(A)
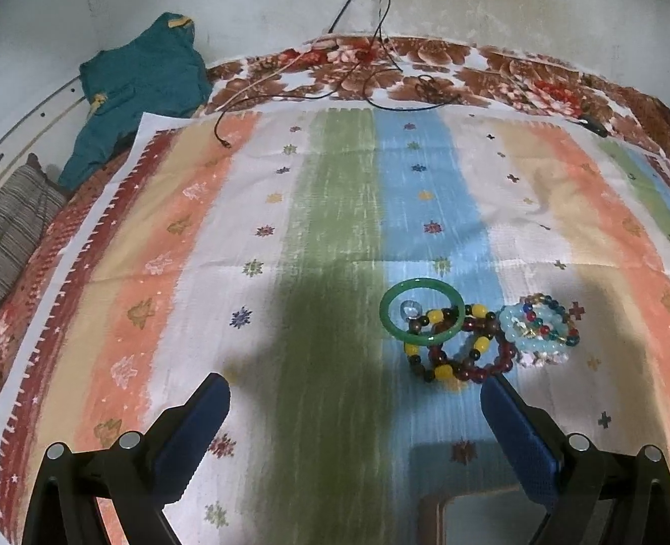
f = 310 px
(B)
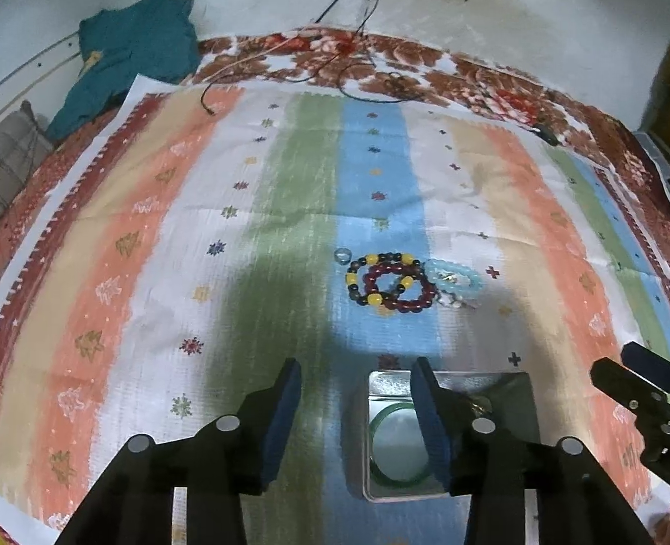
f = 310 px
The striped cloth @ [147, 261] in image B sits 32 centimetres from the camera.
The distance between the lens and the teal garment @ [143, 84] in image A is 57 centimetres.
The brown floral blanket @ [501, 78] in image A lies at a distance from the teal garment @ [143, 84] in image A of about 91 centimetres.
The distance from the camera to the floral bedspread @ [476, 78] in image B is 72 centimetres.
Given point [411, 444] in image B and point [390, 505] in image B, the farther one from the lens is point [411, 444] in image B.
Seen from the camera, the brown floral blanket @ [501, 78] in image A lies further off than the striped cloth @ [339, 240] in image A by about 27 centimetres.
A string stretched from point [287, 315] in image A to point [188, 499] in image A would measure 19 centimetres.
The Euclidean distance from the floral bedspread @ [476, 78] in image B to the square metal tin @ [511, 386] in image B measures 88 centimetres.
